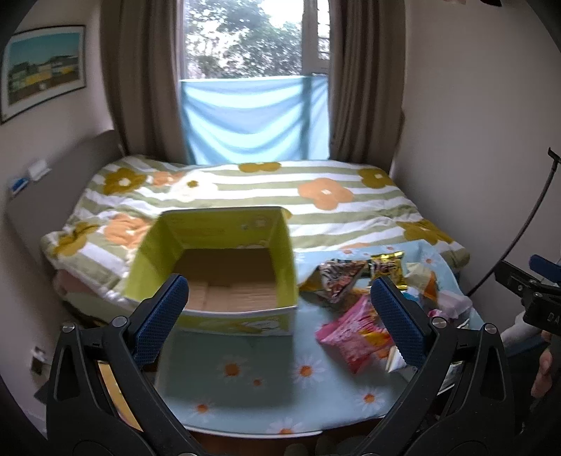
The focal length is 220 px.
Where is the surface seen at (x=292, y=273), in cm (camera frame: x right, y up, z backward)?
(2.1, -10.1, -36.8)

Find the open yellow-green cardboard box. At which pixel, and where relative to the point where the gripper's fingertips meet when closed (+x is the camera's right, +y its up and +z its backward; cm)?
[224,266], offset (-13.7, -8.9, -38.1)

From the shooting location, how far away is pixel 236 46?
3.905 feet

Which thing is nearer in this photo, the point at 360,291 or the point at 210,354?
the point at 210,354

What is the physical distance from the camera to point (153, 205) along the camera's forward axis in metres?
1.015

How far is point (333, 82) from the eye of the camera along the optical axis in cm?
120.7

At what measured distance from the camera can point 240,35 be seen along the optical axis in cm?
114.3

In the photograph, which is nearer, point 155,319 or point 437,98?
point 155,319

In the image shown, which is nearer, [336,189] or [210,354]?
[210,354]

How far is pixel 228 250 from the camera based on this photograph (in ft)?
1.814

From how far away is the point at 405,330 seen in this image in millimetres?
73

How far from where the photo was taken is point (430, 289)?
15.39 inches

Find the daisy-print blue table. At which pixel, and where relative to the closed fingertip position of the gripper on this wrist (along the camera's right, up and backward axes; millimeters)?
(245, 382), offset (-63, -266, -170)

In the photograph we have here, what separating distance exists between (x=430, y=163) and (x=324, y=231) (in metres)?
0.826

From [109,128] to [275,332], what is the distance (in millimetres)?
1679

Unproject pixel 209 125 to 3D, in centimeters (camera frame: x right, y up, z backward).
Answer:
(-51.3, 65.7, -141.2)

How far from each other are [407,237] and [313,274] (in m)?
0.587

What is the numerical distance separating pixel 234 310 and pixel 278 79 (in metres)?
1.471

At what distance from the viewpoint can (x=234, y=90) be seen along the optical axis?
1311mm
